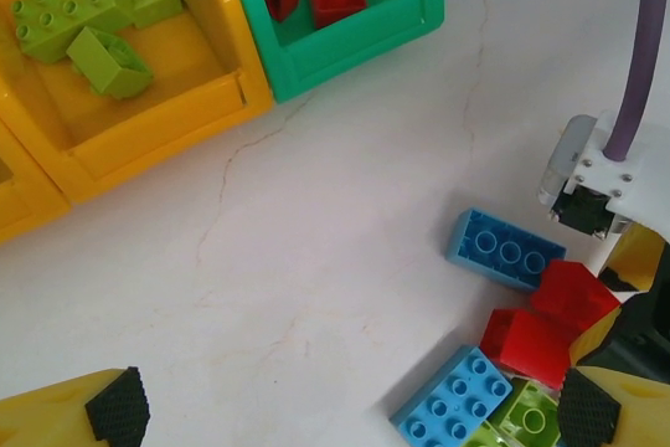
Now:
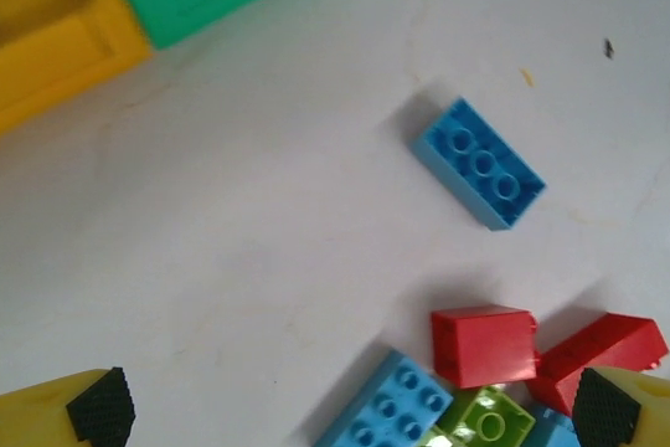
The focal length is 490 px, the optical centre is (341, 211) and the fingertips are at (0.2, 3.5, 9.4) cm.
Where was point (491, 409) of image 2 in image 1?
[534, 405]
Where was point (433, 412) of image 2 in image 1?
[496, 396]
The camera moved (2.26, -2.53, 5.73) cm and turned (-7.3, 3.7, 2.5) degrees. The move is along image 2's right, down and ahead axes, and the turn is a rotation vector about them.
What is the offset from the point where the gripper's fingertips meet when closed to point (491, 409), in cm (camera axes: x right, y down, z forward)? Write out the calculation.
Match in image 1: (534, 405)
Lens distortion: small
With the camera's turn undone = (534, 405) rotated by (7.3, -3.7, -2.5) degrees = (498, 325)
Disparity in y = 325 − 409 = -84 px
Pixels from centre = 325 − 211 = 114 px
Depth = (focal length × move down − pixels from centre × move ahead) / disparity = (490 × (-2.53) − 114 × 5.73) / (-84) = (-1239.7 − 653.22) / (-84) = -1892.92 / (-84) = 22.5 cm
Right of the camera = (x − centre x) × depth / focal length = (491 − 341) × 22.5 / 490 = 6.9 cm
Down from the camera = (y − centre y) × depth / focal length = (409 − 211) × 22.5 / 490 = 9.1 cm
From the fingertips = (right, down, depth) − fingertips = (6.9, 9.1, 22.5) − (0.2, 3.5, 9.4) = (6.7, 5.6, 13.1) cm
Between the fingers? no
